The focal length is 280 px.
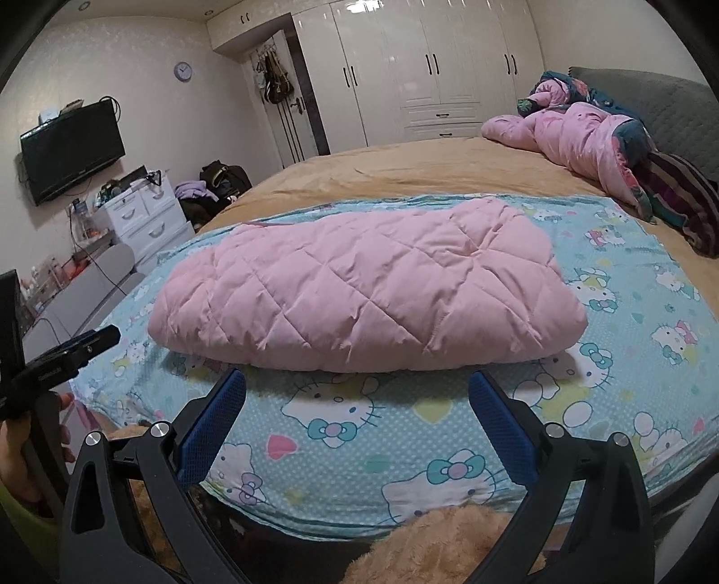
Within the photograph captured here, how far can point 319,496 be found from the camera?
0.203 meters

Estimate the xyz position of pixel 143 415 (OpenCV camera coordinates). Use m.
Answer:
(-0.311, 0.174, 0.280)

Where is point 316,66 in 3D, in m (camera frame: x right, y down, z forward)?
(-0.408, -2.259, 2.008)

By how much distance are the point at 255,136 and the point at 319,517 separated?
12.240 ft

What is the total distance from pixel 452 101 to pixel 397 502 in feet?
9.514

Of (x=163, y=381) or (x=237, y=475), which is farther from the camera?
(x=163, y=381)

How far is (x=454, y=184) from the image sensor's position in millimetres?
730

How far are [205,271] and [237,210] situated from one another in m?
0.756

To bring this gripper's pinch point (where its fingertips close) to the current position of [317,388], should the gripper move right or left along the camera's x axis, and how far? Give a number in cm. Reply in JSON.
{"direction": "left", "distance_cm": 4.6}

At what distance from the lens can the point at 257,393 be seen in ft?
0.992

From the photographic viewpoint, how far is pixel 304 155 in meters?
2.989

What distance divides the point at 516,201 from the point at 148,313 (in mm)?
937

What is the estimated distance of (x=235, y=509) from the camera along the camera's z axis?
0.199 m

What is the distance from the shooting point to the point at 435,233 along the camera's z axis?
30.2 centimetres

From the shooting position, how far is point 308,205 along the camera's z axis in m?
0.838

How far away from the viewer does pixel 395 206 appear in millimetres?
671

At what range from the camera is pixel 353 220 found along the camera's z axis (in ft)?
1.316

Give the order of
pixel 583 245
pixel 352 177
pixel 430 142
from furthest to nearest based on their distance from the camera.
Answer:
pixel 430 142 → pixel 352 177 → pixel 583 245

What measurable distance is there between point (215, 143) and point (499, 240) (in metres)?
2.952

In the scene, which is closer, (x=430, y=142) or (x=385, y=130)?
(x=430, y=142)

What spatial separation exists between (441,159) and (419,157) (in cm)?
13.4

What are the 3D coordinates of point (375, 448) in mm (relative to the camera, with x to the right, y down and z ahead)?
(16, 141, 227)

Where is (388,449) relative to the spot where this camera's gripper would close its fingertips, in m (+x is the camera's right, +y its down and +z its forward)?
(0.027, 0.104, 0.094)

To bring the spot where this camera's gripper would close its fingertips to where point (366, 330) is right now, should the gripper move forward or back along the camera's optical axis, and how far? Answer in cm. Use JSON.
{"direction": "forward", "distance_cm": 12.2}

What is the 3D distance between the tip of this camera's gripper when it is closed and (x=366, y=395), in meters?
0.161

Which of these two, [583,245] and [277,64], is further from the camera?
[277,64]

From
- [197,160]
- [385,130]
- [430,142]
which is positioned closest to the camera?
[430,142]
